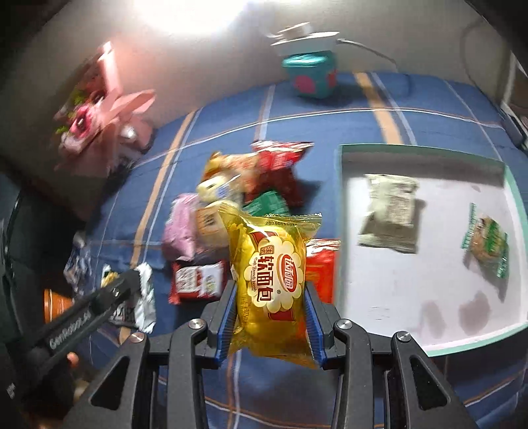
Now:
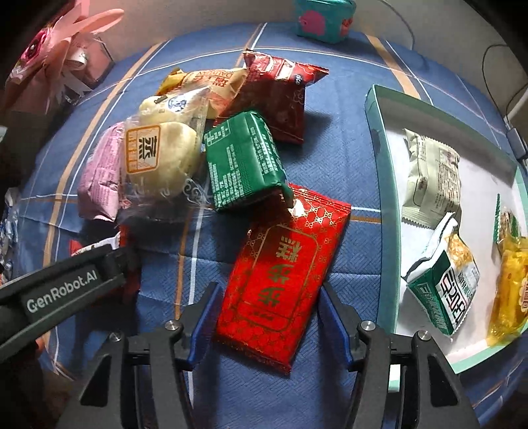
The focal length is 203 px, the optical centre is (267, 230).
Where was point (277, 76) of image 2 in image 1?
[274, 167]
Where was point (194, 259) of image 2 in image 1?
hidden
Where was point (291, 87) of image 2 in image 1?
[286, 171]
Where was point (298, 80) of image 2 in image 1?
[288, 166]
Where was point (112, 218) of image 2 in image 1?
[191, 259]
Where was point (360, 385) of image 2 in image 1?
on the gripper
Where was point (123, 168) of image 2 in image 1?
[197, 230]
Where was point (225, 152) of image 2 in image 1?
hidden
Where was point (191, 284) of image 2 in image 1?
hidden
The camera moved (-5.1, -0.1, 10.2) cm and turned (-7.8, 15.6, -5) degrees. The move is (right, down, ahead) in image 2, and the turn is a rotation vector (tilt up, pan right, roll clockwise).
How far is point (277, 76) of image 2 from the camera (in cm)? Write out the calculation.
In image 1: (274, 167)
Lens distortion: too large to triangulate
Depth by eye ~ 10.8 cm
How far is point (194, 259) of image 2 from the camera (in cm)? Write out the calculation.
In image 1: hidden, so can't triangulate
Depth by eye ~ 12.4 cm
